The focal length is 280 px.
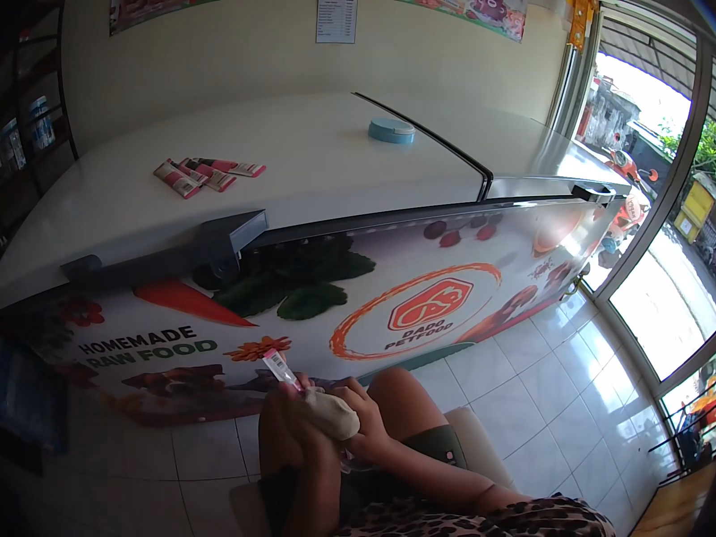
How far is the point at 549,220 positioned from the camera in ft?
1.995

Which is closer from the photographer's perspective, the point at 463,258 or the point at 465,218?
the point at 465,218

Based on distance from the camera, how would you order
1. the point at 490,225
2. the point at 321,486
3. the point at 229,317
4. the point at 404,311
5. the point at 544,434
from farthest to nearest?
1. the point at 544,434
2. the point at 404,311
3. the point at 490,225
4. the point at 229,317
5. the point at 321,486

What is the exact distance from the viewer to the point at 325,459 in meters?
0.278

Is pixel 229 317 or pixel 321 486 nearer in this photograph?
pixel 321 486

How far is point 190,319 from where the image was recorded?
409mm

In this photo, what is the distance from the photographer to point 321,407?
27.8cm

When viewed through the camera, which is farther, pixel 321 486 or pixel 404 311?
pixel 404 311

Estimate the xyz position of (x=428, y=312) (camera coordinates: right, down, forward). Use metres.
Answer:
(0.180, 0.114, 0.681)

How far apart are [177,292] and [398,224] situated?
365 mm

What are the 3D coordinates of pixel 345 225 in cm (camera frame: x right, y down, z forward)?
(-1.8, -6.1, 38.9)

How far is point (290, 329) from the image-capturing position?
53.0 cm

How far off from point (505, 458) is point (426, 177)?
1022mm

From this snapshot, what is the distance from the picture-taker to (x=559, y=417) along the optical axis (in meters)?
0.860

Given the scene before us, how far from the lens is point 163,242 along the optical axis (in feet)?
0.929

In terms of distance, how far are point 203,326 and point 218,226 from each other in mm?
224

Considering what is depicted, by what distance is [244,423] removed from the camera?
872 mm

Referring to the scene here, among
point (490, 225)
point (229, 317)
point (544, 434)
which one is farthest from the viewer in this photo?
point (544, 434)

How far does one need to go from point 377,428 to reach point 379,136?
481 mm

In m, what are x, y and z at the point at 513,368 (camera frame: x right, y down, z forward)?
(0.725, 0.468, 1.076)

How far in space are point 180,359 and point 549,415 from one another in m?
1.393

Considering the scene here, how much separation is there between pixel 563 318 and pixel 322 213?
6.291 ft

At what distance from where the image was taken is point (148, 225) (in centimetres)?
27.9
